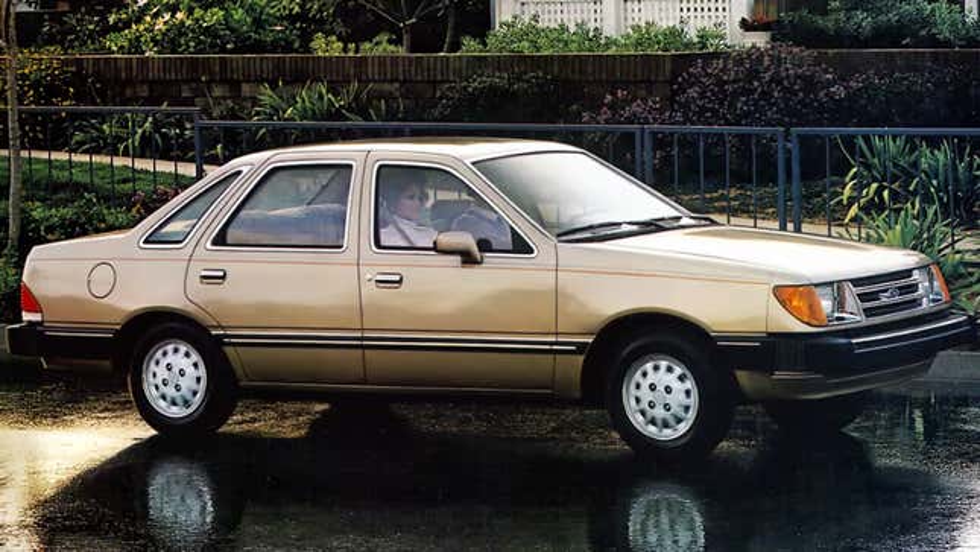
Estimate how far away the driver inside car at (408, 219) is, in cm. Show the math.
Edges: (408, 182), (408, 248)
Actual size ≈ 32.1 cm
Size in pixels = 248 - 182 = 66 px
Focal length ≈ 2180 px
Distance from the camera = focal length * actual size / size in pixels = 2180 * 32.1 / 66 = 1060.3 cm
